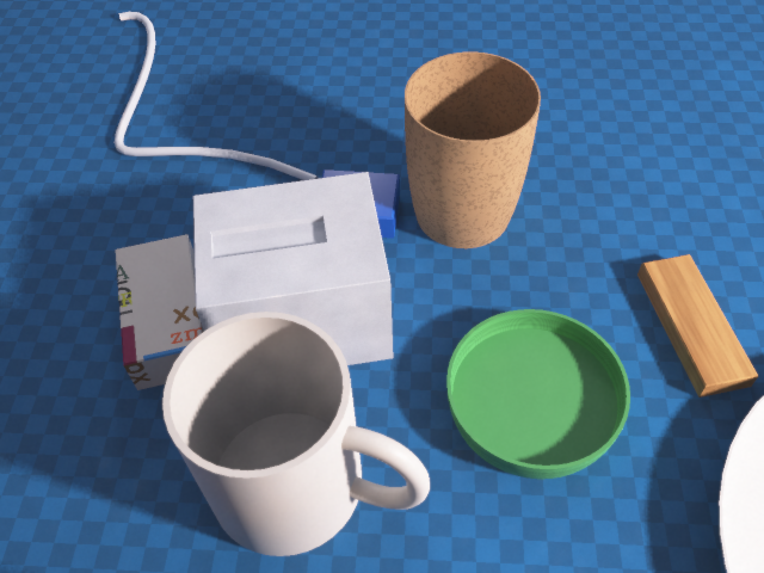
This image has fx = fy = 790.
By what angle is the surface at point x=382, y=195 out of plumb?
90 deg.
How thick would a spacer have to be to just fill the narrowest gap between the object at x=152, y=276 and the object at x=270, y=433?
3.9 cm.
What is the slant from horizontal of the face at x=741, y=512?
25 deg.
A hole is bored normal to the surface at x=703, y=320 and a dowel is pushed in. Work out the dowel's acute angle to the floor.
90 deg.
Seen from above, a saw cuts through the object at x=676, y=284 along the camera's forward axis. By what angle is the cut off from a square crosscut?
78 deg.
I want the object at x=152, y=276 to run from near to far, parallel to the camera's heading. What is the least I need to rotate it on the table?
12 deg.
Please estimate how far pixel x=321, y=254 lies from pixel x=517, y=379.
12.6 cm.
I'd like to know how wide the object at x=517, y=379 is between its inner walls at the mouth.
8.9 cm.
